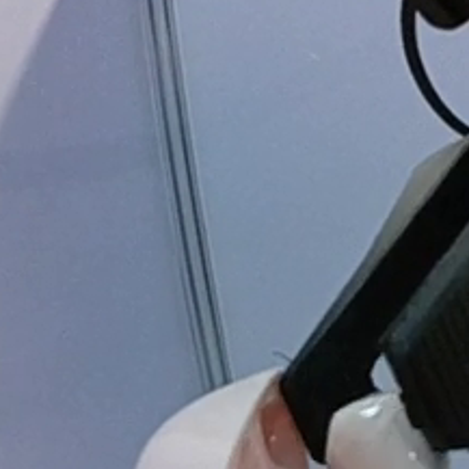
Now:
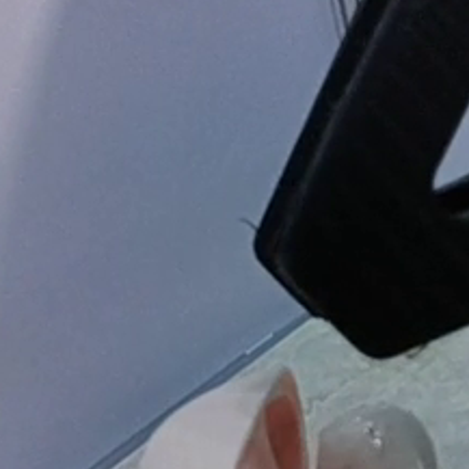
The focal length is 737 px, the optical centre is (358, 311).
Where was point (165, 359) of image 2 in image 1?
out of view
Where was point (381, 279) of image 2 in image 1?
moved
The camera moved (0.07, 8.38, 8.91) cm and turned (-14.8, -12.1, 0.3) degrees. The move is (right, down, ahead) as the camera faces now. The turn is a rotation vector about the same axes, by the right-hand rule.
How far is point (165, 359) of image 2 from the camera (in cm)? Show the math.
Same point in image 1: out of view, so can't triangulate
Depth by eye: about 71.9 cm
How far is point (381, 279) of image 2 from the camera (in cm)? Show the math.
Same point in image 1: it moved, so can't triangulate
Depth by eye: about 7.1 cm
